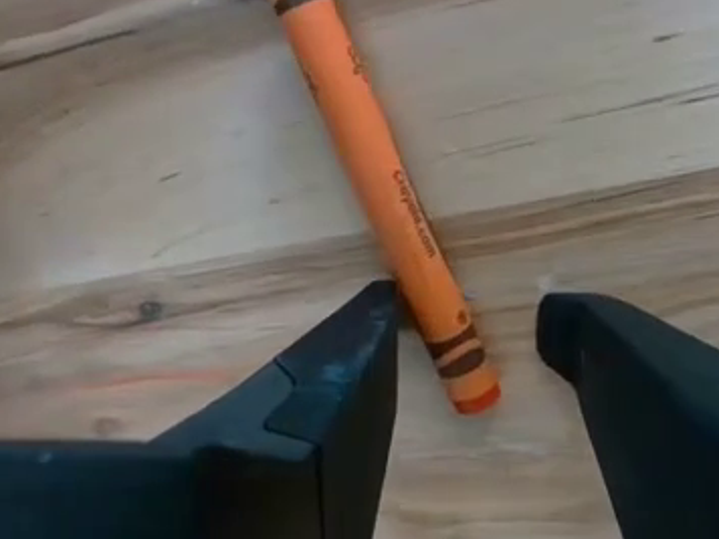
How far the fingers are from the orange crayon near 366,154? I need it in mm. 36
